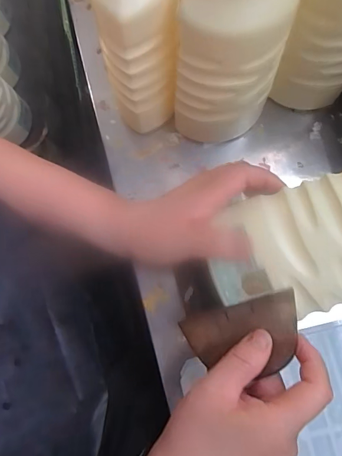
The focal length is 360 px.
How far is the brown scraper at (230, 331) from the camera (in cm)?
27.9
